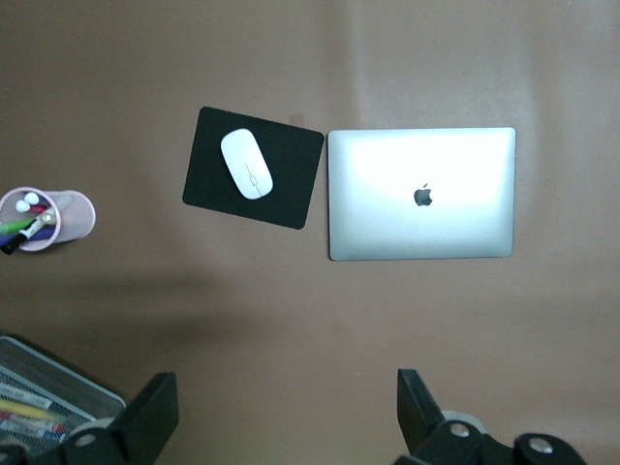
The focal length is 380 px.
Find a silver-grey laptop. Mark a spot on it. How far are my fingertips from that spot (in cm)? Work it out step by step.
Where the fingertips would meet: pixel (289, 378), depth ≈ 16.4 cm
Silver-grey laptop: pixel (417, 193), depth ≈ 61.0 cm
Forward = object depth - fingertip depth = 61.0 - 16.4 = 44.6 cm
Right of the fingertips ≈ 17.9 cm
Down from the fingertips ≈ -13.3 cm
Straight-line distance = √(forward² + right² + down²) = √(44.6² + 17.9² + (-13.3)²) = 49.9 cm
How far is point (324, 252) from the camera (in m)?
0.628
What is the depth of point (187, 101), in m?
0.604
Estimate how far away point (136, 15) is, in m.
0.591
